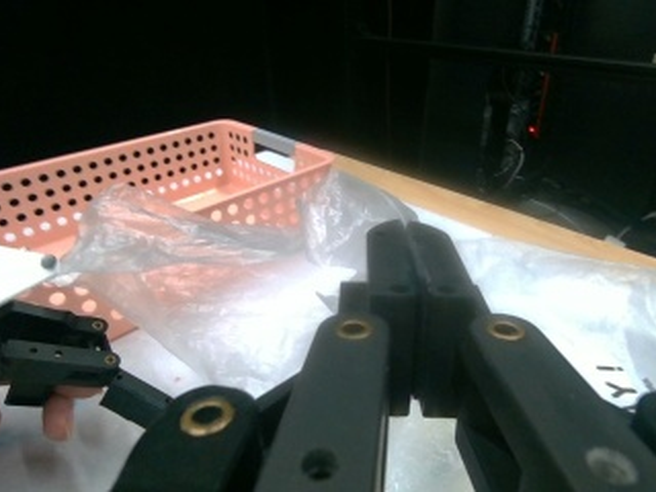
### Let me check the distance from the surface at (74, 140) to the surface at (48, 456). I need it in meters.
0.952 m.

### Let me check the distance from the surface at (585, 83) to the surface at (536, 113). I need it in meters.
0.233 m.

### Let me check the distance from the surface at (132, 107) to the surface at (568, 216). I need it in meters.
1.555 m.

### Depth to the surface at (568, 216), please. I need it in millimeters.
1692 mm.

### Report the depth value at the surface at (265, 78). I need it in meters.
1.396 m.

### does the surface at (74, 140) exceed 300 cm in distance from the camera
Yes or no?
No.

